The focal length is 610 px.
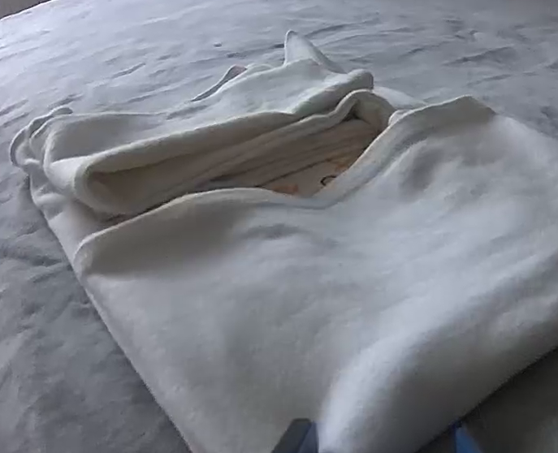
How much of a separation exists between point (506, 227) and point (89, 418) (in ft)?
0.557

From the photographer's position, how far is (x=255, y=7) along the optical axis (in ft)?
2.598

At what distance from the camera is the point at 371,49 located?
0.540 metres

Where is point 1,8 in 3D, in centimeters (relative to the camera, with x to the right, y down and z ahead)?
(-116.8, -90.8, 221.0)

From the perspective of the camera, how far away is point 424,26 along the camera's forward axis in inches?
24.03

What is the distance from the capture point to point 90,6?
3.711 ft

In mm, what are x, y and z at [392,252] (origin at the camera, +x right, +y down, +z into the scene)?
(43, 10, 226)

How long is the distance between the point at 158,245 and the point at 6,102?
1.451ft

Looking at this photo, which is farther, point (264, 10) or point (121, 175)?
point (264, 10)

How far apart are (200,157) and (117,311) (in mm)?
108

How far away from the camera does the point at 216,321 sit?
0.637ft

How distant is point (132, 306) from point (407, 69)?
355 millimetres

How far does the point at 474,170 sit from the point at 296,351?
133mm

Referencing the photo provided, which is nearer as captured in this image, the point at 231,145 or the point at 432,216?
the point at 432,216

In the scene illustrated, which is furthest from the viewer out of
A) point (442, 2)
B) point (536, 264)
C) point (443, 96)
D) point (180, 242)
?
point (442, 2)

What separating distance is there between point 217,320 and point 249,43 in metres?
0.477

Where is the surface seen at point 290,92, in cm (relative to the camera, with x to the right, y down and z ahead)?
(0.5, -8.1, 36.4)

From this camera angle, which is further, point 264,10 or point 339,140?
point 264,10

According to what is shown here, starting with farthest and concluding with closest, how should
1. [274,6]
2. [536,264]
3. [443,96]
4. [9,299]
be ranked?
[274,6], [443,96], [9,299], [536,264]

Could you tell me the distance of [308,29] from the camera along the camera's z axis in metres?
0.635

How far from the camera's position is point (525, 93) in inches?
15.79

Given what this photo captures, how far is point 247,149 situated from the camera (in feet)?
0.986

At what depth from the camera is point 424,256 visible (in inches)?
8.72
